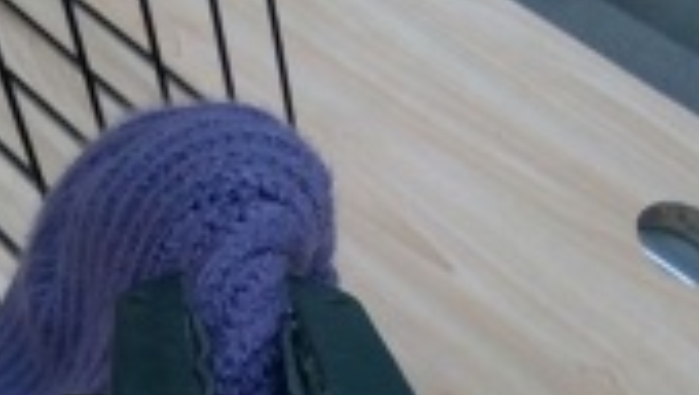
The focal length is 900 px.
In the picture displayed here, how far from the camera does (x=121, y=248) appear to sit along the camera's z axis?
125 millimetres

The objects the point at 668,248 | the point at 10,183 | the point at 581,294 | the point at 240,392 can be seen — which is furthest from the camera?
the point at 668,248

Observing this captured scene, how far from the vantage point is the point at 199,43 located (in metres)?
0.456

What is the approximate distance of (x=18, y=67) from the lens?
0.413 meters

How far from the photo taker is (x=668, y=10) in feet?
5.571

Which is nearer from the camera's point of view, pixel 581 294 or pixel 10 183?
pixel 10 183

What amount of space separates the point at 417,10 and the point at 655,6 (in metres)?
1.286

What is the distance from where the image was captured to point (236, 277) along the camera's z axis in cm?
10.8

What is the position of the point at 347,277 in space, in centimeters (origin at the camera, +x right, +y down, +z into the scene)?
(-0.2, 3.4, 38.1)

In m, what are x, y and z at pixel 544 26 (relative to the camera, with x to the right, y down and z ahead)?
(0.102, -0.091, 0.533)

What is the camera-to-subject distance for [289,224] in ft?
0.405

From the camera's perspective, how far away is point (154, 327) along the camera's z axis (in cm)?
9.0

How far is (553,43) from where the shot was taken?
1.722ft

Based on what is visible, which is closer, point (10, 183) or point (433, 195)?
point (10, 183)

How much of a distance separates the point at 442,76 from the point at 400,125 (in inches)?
1.82

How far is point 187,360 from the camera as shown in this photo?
0.277ft

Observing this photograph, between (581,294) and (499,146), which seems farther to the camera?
(499,146)

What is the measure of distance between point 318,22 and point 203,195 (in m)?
0.380

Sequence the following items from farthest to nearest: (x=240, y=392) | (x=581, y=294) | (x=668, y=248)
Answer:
(x=668, y=248)
(x=581, y=294)
(x=240, y=392)

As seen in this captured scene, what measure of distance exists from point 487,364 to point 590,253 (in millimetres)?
86

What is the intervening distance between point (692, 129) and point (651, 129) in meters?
0.024

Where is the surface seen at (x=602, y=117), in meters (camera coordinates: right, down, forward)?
(0.122, -0.038, 0.492)

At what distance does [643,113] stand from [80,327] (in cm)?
42.1
